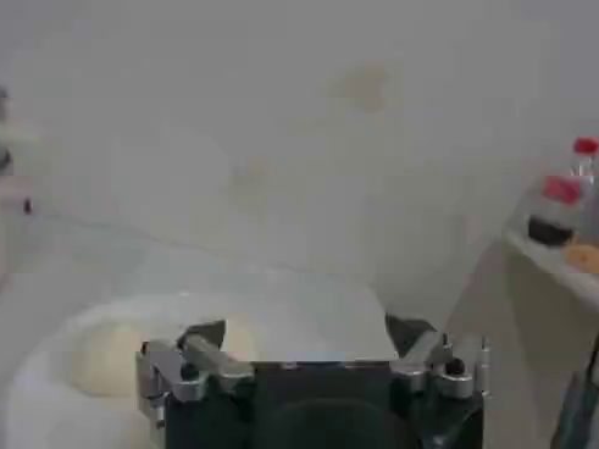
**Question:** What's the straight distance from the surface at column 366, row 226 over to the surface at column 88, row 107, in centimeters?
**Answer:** ~50.2 centimeters

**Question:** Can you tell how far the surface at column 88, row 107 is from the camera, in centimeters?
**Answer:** That's 62.7 centimeters.

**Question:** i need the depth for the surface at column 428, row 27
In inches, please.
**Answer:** It's 24.1 inches away.

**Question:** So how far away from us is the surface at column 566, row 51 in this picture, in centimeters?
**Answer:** Its depth is about 63.5 centimeters.

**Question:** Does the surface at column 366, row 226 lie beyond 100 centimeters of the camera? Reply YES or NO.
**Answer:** NO.

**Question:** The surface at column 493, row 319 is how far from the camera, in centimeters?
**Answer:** Approximately 78.2 centimeters.

